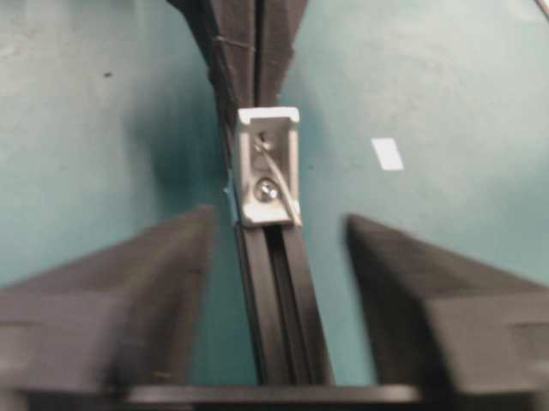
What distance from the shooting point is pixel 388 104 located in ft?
0.88

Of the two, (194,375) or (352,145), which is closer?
(194,375)

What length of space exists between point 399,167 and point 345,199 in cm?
3.3

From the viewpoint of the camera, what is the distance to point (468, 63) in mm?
293

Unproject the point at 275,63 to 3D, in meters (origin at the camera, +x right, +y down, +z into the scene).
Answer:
(0.004, -0.045, 0.176)

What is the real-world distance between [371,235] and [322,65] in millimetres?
162

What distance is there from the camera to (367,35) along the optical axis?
29.5 cm

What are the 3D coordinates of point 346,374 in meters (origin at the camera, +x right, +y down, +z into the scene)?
(0.029, 0.061, 0.192)

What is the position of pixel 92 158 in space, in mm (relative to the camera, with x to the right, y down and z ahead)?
(-72, -18, 227)

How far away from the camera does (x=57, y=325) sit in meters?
0.09

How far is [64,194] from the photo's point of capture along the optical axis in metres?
0.22

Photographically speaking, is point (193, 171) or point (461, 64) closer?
point (193, 171)

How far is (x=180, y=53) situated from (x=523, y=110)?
176 millimetres

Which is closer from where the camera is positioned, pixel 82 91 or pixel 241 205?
pixel 241 205

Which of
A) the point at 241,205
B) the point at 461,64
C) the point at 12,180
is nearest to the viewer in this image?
the point at 241,205

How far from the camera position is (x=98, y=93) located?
0.25 metres

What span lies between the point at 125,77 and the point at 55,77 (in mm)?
31

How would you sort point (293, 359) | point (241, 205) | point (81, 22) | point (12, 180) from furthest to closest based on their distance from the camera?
point (81, 22)
point (12, 180)
point (241, 205)
point (293, 359)

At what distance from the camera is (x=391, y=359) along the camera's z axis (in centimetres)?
12.3

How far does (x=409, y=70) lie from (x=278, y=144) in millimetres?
135

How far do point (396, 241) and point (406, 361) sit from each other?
0.089 ft

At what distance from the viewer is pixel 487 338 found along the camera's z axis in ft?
0.29

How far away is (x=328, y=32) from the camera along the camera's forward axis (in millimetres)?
292
